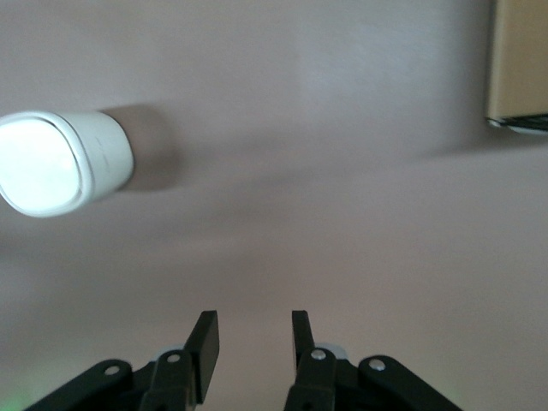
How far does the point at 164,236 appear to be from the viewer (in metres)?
0.560

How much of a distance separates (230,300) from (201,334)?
1.566ft

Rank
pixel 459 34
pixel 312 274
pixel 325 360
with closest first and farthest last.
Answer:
pixel 325 360
pixel 459 34
pixel 312 274

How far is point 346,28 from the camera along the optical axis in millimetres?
436

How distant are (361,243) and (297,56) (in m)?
0.297

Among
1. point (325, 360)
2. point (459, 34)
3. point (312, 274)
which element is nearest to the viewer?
point (325, 360)

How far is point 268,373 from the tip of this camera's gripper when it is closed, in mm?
545

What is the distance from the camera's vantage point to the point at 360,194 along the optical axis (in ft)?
1.657

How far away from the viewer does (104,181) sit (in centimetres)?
44.3

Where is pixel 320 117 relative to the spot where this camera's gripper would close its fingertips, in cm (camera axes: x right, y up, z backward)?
(7.1, 18.1, -32.0)

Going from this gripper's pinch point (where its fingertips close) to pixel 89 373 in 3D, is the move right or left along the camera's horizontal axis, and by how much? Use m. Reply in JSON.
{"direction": "left", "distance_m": 0.046}

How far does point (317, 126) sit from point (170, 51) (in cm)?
23.4

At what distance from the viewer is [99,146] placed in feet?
1.402

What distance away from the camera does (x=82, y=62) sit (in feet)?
1.576

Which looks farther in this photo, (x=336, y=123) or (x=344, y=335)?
(x=344, y=335)

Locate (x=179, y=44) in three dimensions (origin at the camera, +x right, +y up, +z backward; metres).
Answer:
(-0.139, 0.227, -0.462)

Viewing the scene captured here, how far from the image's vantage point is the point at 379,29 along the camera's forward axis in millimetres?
433

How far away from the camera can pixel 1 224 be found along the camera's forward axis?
0.581 metres

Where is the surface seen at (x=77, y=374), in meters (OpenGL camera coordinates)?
(-0.416, -0.350, -0.678)

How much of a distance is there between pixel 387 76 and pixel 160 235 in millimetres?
432

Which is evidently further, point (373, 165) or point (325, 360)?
point (373, 165)

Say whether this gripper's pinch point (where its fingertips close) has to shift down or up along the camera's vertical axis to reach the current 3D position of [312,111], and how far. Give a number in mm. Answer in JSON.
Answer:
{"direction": "up", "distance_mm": 189}

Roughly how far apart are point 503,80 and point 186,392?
0.506 meters

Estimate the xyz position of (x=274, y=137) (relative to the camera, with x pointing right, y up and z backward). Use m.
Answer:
(-0.005, 0.102, -0.491)

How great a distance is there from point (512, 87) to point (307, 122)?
266mm

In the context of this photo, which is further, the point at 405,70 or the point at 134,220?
the point at 134,220

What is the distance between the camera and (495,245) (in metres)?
0.509
